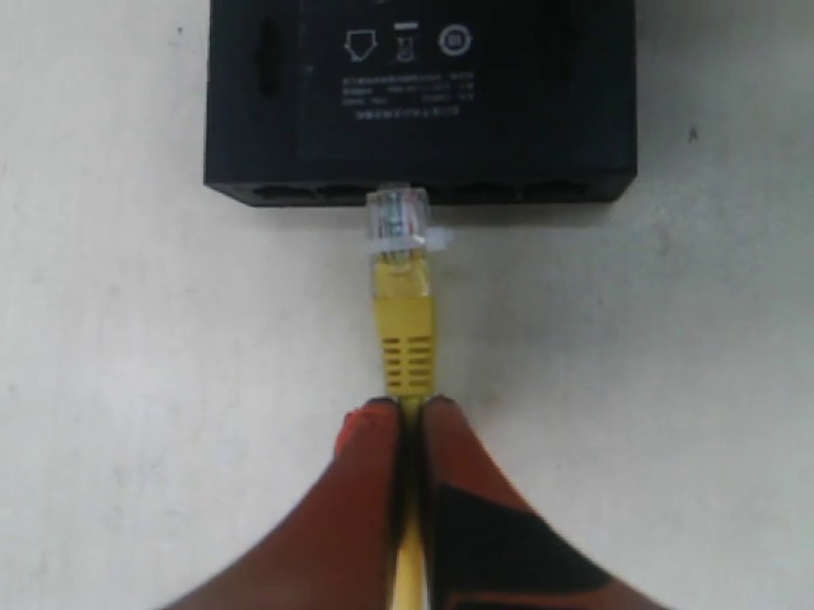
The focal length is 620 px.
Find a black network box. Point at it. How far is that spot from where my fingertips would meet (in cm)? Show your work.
Where the fingertips would meet: pixel (413, 443), depth: about 12.0 cm
Black network box: pixel (471, 101), depth: about 11.2 cm
Forward = object depth - fingertip depth = 11.2 - 12.0 = -0.8 cm
Right of the fingertips: about 1.0 cm
Down from the fingertips: about -6.3 cm
Total distance = sqrt(forward^2 + right^2 + down^2) = sqrt((-0.8)^2 + 1.0^2 + (-6.3)^2) = 6.4 cm
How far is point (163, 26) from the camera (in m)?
0.153
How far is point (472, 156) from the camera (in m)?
0.111
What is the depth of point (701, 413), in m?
0.125
